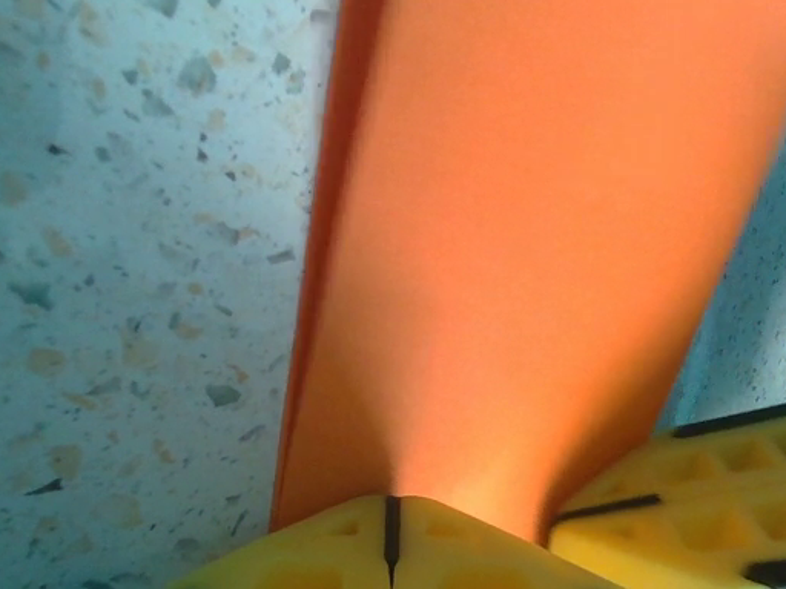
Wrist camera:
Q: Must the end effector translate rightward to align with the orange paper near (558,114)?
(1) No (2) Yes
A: 2
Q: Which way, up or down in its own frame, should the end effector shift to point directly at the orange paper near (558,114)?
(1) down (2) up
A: 2
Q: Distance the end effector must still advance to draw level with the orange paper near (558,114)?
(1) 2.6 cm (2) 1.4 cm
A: 1
